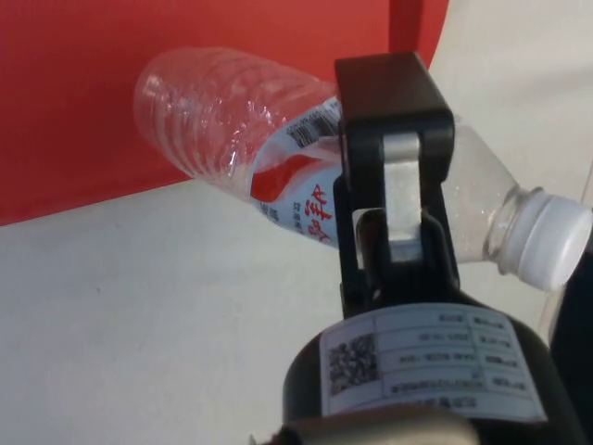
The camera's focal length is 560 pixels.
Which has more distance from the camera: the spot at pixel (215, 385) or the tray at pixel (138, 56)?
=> The more distant is the spot at pixel (215, 385).
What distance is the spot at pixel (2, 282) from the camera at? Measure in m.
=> Close to 0.456 metres.
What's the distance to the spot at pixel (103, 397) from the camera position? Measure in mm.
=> Around 569 millimetres.
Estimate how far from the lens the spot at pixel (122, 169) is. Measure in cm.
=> Somewhere near 43.1 centimetres.
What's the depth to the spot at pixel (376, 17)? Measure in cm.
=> The camera is 42.5 centimetres from the spot at pixel (376, 17).
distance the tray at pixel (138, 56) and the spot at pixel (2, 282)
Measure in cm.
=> Roughly 21.7 centimetres.
